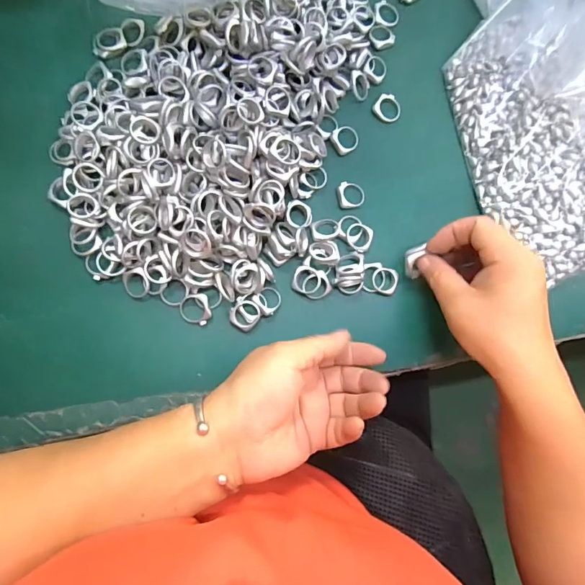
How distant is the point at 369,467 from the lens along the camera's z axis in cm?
36.8

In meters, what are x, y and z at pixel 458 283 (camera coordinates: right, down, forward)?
(0.113, -0.006, 0.286)

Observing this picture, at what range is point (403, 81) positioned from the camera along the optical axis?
0.364m

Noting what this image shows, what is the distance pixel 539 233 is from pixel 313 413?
9.13 inches

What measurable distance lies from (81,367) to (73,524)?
12.4 centimetres

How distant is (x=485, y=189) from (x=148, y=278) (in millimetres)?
283

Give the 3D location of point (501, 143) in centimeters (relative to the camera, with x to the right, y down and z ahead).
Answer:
(17.3, -12.4, 34.8)

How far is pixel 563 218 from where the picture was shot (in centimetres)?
33.8

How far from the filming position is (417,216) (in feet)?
1.152

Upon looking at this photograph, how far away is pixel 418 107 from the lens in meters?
0.365

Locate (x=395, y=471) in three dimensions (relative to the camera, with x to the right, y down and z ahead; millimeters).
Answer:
(91, 157, 368)

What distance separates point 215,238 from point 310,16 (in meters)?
0.198

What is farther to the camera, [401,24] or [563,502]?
[401,24]

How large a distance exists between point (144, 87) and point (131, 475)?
0.901ft

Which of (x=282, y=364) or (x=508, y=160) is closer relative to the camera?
(x=282, y=364)

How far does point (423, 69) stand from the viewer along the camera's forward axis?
1.215ft

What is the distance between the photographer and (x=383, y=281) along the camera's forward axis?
33.6 cm

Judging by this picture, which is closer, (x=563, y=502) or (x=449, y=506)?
(x=563, y=502)

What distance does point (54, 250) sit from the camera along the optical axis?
0.316m

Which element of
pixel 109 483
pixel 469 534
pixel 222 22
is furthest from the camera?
pixel 469 534

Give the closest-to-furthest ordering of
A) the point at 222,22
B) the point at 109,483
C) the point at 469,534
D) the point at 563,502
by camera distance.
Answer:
the point at 109,483 < the point at 563,502 < the point at 222,22 < the point at 469,534

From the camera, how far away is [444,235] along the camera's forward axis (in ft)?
0.991

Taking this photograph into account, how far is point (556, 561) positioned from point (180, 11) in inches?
18.61
